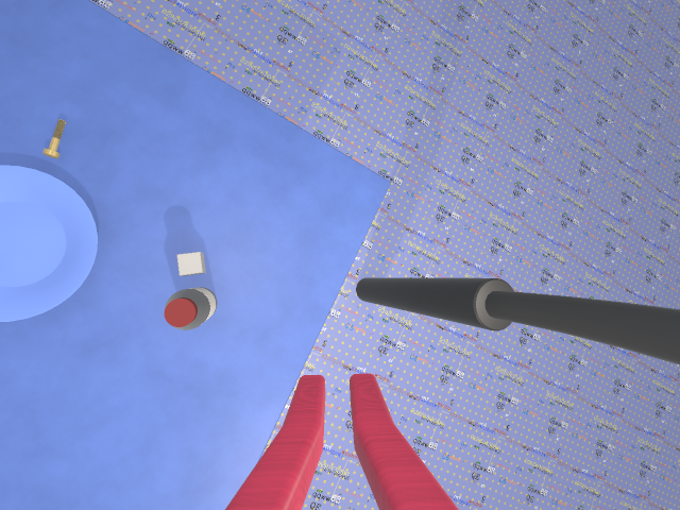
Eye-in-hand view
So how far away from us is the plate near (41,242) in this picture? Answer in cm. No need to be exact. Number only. 39
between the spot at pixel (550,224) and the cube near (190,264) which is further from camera spot at pixel (550,224)
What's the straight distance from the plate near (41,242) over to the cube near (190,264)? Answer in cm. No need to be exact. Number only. 18
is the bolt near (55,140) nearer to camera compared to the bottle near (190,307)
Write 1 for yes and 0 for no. 0
